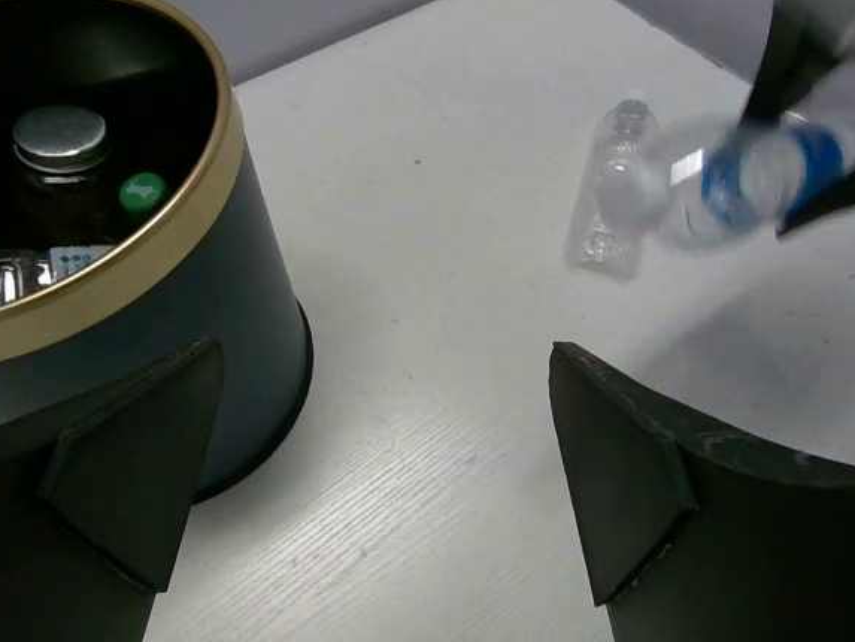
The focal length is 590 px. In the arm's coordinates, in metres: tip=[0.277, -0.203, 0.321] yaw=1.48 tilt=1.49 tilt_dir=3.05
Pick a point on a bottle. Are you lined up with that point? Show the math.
Bottle: at (602, 245)
Spot straight below the gripper: (382, 565)
Error right in the image ≈ 0.200 m
Error up in the image ≈ 0.277 m
Image right, in the arm's axes = (cos(yaw), sin(yaw)) = (cos(1.48), sin(1.48)) = (0.091, 0.996)
Image up, in the arm's axes = (-sin(yaw), cos(yaw)) = (-0.996, 0.091)
Move = error right × image right + error up × image up = 0.200 × (0.091, 0.996) + 0.277 × (-0.996, 0.091) = (-0.258, 0.224) m
Target = tip + move = (0.277, -0.203) + (-0.258, 0.224) = (0.019, 0.021) m
Length of the move = √((-0.258)² + 0.224²) = 0.342 m
Lined up (within 0.02 m)? 0.342 ≥ 0.02, so no
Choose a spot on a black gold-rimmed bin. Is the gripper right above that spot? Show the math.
Black gold-rimmed bin: at (197, 269)
Spot straight below the gripper: (382, 565)
Error right in the image ≈ -0.091 m
Error up in the image ≈ 0.093 m
Image right, in the arm's axes = (cos(yaw), sin(yaw)) = (cos(1.48), sin(1.48)) = (0.091, 0.996)
Image up, in the arm's axes = (-sin(yaw), cos(yaw)) = (-0.996, 0.091)
Move = error right × image right + error up × image up = -0.091 × (0.091, 0.996) + 0.093 × (-0.996, 0.091) = (-0.101, -0.082) m
Target = tip + move = (0.277, -0.203) + (-0.101, -0.082) = (0.176, -0.285) m
Length of the move = √((-0.101)² + (-0.082)²) = 0.130 m
Lined up (within 0.02 m)? 0.130 ≥ 0.02, so no
